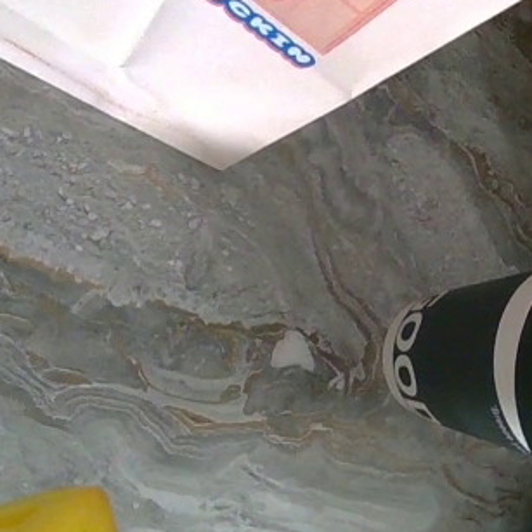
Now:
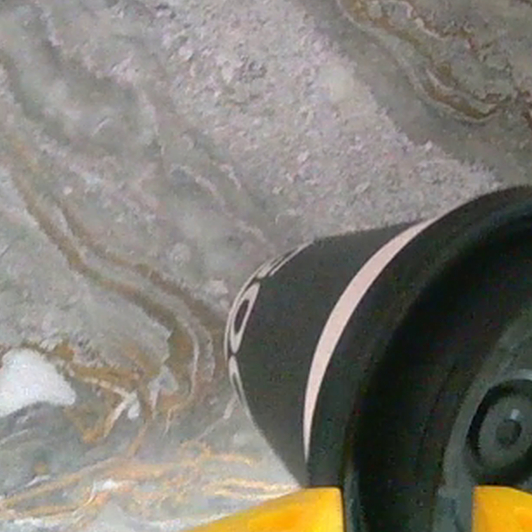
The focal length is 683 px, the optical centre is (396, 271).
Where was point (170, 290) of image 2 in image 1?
[371, 317]
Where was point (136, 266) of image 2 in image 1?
[357, 298]
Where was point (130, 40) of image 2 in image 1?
[378, 175]
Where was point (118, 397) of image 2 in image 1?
[335, 373]
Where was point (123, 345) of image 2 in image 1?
[343, 343]
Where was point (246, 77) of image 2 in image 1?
[428, 206]
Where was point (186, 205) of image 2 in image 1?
[387, 270]
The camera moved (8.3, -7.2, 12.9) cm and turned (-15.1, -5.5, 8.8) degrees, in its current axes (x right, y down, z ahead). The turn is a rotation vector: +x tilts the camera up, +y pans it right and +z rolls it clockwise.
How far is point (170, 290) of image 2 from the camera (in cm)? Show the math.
Match in image 1: (371, 317)
Lens distortion: small
Corrected for the turn = (371, 317) rotated by (15.1, 5.5, -8.8) degrees = (430, 134)
Disparity in x = 430 − 170 = 260 px
Pixels from centre = 430 − 396 = 34 px
Depth = (focal length × move right − pixels from centre × move ahead) / disparity = (683 × 8.3 − 34 × 12.9) / 260 = (5668.9 − 438.6) / 260 = 5230.3 / 260 = 20.1 cm
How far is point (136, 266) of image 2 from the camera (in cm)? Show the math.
Match in image 1: (357, 298)
Lens distortion: small
Corrected for the turn = (357, 298) rotated by (15.1, 5.5, -8.8) degrees = (413, 117)
Disparity in x = 413 − 136 = 277 px
Pixels from centre = 413 − 396 = 17 px
Depth = (focal length × move right − pixels from centre × move ahead) / disparity = (683 × 8.3 − 17 × 12.9) / 277 = (5668.9 − 219.3) / 277 = 5449.6 / 277 = 19.7 cm
